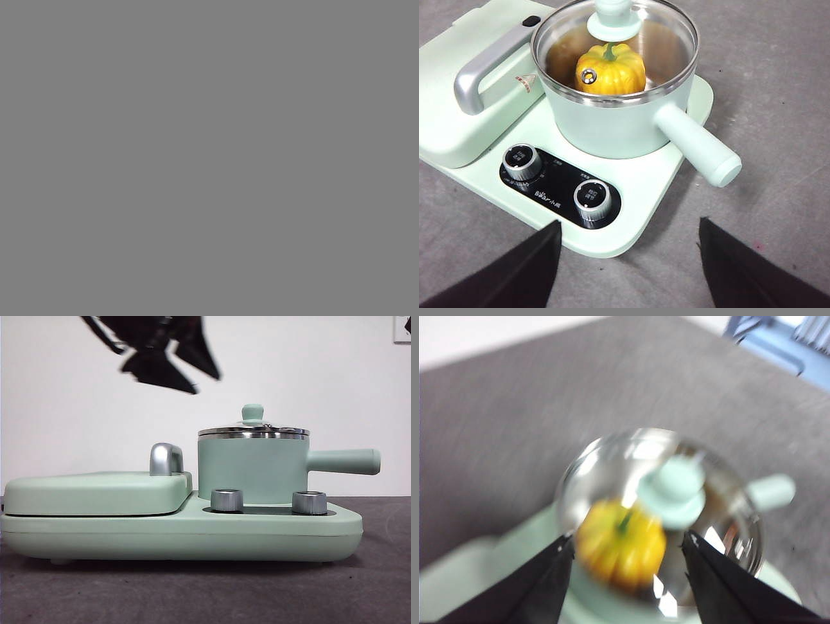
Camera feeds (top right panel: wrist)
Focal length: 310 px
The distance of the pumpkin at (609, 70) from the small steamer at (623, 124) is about 0.083 m.
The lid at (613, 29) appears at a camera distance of 0.273 m.
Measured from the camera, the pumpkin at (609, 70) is 0.333 m away.
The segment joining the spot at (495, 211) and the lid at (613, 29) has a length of 0.236 m.
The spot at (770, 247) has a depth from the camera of 0.324 m.
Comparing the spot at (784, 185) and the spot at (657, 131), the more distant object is the spot at (784, 185).
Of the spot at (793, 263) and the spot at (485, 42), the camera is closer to the spot at (793, 263).
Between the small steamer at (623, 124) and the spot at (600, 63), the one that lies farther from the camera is the spot at (600, 63).
